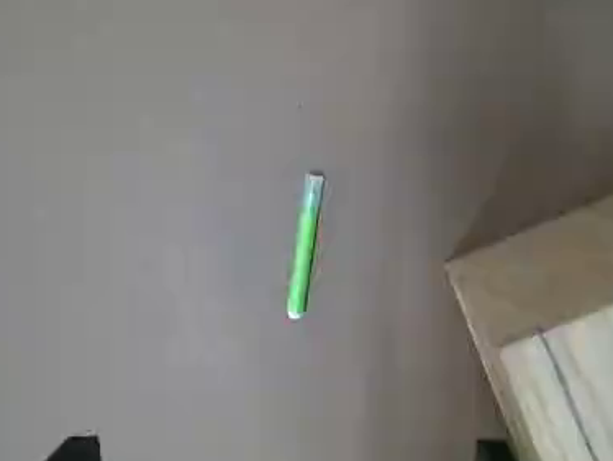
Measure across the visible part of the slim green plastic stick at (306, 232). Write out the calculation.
True size ≈ 13.5 cm
Endpoints: (294, 319), (314, 175)
Size in pixels = √((314 − 294)² + (319 − 175)²) = 145 px
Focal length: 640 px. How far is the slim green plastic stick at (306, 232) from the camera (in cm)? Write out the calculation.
Distance = focal length × true size ÷ size in pixels = 640 × 13.5 ÷ 145 = 59.6 cm
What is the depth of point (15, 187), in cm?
57.7
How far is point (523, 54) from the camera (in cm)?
54.0
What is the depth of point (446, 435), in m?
0.614
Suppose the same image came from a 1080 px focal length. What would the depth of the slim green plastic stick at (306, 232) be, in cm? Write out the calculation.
Distance = focal length × true size ÷ size in pixels = 1080 × 13.5 ÷ 145 = 100.6 cm
